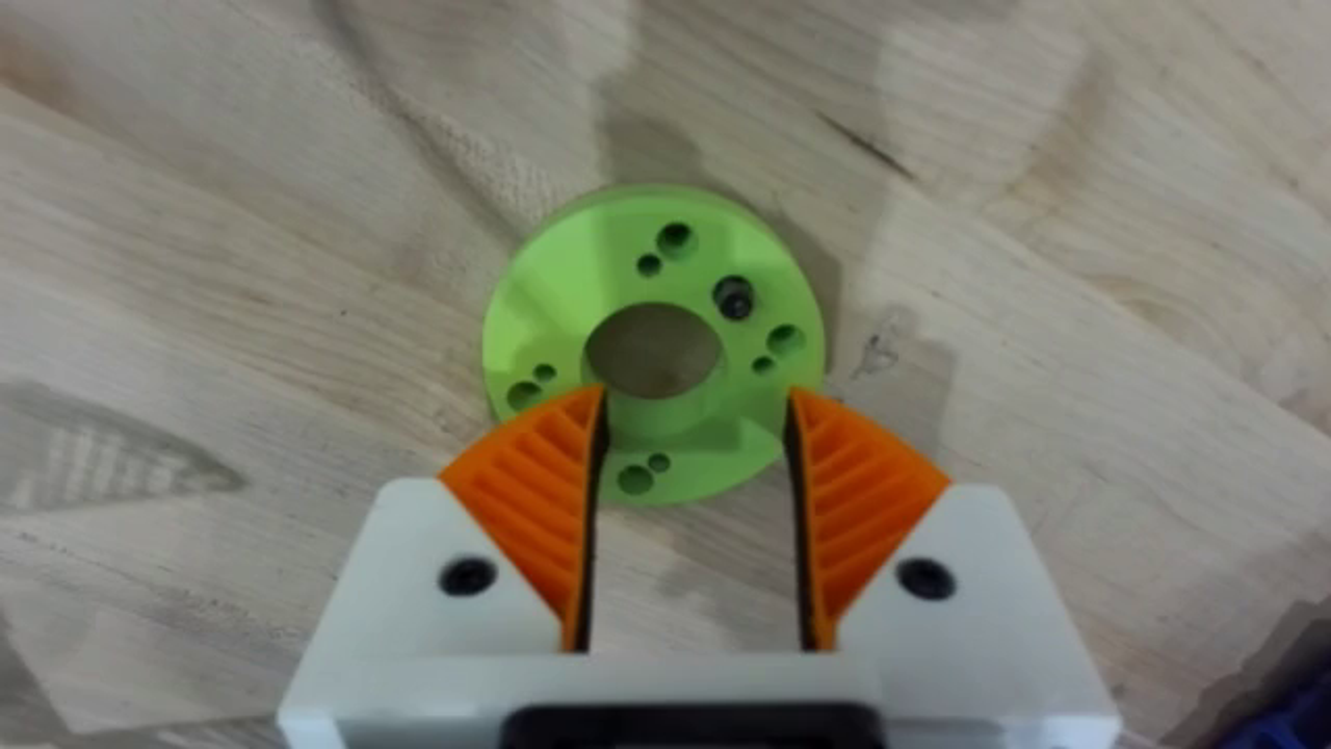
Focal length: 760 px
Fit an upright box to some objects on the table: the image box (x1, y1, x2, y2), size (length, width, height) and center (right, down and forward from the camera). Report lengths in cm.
green round plastic disc: [482, 185, 824, 506], [8.5, 7.9, 2.7], [-0.1, -1.0, 20.0] cm

